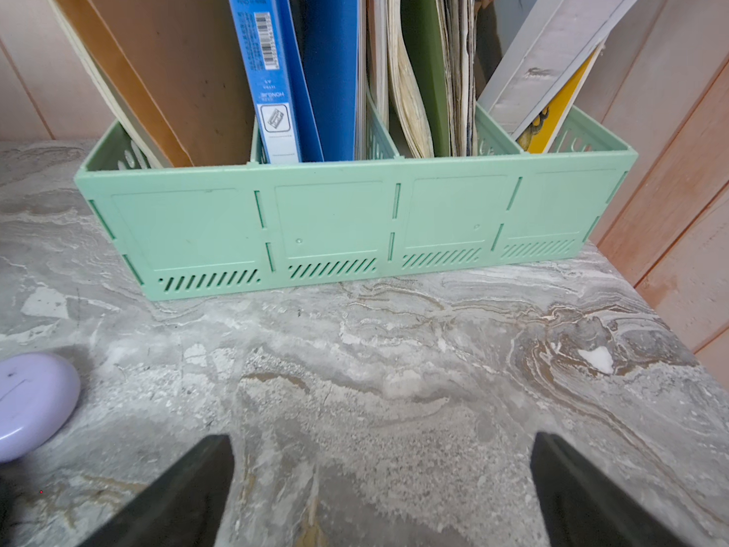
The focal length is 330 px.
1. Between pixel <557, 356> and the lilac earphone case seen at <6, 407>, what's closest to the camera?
The lilac earphone case seen at <6, 407> is the nearer one.
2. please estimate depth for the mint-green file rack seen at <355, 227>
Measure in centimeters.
It's 20.8 cm away.
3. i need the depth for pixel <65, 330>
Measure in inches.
I'd estimate 8.7 in.
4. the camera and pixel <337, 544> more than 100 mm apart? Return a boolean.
true
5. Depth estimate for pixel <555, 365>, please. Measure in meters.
The depth is 0.208 m.
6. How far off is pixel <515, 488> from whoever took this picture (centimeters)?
Depth: 16.2 cm.
